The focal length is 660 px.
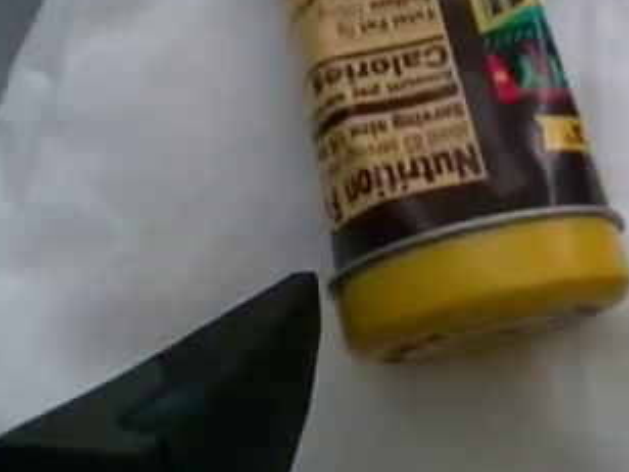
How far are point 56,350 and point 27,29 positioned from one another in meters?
0.074

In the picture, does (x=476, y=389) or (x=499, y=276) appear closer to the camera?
(x=499, y=276)

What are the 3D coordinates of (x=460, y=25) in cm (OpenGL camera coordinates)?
(2.3, 3.3, -10.0)

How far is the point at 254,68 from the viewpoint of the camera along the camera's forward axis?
146mm

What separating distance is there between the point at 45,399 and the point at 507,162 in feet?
0.309

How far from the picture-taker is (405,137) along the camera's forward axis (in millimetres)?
96

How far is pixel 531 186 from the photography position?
0.291ft

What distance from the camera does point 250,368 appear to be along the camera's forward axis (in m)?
0.080

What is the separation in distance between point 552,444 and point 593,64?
7.8cm

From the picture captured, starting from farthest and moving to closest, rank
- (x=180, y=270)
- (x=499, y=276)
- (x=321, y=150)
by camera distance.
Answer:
1. (x=180, y=270)
2. (x=321, y=150)
3. (x=499, y=276)

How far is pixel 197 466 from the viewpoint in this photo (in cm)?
6.9

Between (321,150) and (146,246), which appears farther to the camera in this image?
(146,246)

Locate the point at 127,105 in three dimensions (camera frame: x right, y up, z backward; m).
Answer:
(-0.039, 0.028, -0.148)

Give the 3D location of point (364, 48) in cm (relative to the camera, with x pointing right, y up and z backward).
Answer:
(0.8, 3.0, -10.3)

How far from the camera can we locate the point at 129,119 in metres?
0.147

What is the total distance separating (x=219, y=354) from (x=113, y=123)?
84mm

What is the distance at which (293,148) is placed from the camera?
5.46 inches

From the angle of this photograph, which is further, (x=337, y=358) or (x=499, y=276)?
(x=337, y=358)

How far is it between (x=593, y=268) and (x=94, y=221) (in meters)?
0.099

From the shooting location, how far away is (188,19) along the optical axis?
5.96 inches

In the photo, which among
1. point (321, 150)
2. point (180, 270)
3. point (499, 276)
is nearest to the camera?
point (499, 276)

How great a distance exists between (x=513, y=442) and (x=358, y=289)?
0.138 ft

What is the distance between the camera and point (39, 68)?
0.507ft
